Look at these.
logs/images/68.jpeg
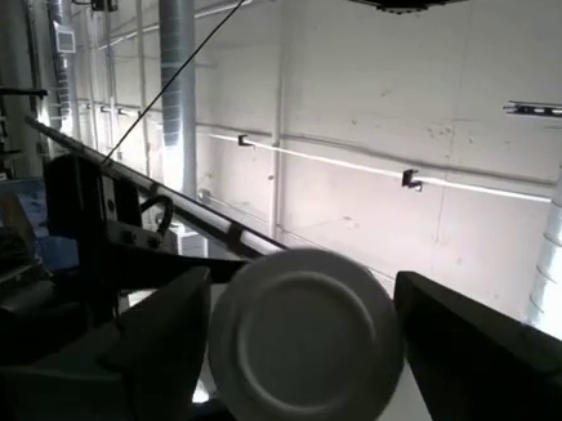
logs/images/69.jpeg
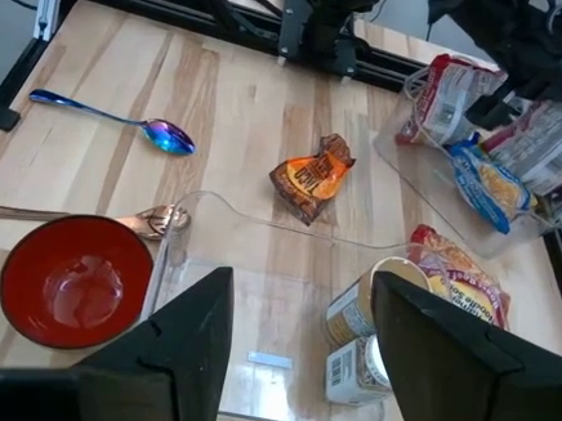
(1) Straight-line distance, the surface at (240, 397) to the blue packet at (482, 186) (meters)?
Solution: 0.41
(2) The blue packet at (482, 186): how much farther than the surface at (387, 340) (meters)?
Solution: 0.47
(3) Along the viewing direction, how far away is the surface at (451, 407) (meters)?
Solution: 0.07
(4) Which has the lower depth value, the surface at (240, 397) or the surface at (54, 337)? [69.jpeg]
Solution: surface at (54, 337)
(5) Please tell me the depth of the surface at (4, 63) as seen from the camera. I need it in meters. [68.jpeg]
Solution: 4.11
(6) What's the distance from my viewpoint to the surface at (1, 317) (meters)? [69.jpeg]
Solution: 0.35
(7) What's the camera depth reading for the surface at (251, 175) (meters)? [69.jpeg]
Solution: 0.52
